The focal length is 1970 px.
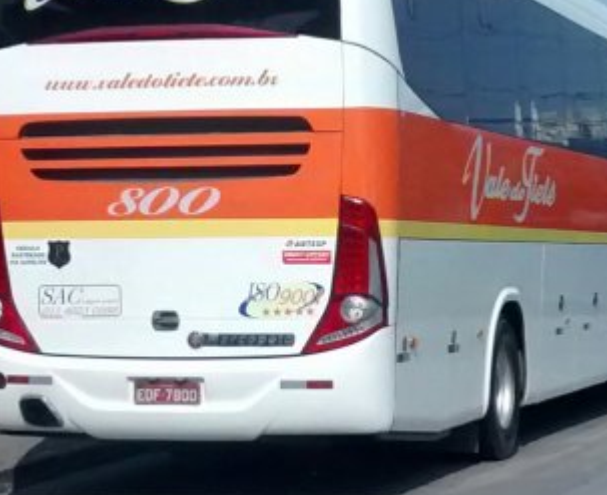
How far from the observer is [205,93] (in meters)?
12.4

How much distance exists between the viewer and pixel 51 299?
41.8 feet

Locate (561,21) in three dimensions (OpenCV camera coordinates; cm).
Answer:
(231, -202, 1756)

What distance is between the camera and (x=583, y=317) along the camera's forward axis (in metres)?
17.8

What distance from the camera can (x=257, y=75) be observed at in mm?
12345

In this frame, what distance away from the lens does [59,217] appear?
12.7 metres

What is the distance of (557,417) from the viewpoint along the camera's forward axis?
19.2m

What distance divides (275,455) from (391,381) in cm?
345

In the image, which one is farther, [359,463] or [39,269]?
[359,463]

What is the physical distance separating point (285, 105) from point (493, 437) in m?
3.81

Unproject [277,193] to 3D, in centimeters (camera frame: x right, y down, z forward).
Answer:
(-16, -34, 1238)

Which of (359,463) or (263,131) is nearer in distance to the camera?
(263,131)

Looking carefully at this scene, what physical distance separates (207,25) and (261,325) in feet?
6.33

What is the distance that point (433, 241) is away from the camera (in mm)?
13340

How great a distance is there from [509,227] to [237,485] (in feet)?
9.88

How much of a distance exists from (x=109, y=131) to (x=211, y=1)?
1.06 meters

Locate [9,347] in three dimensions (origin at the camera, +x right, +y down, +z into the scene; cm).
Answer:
(-191, 65, 1285)

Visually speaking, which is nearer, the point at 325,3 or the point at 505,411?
the point at 325,3

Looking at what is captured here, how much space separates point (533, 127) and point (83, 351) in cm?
504

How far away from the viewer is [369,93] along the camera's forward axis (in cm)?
1228

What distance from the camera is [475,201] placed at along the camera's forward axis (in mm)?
14346
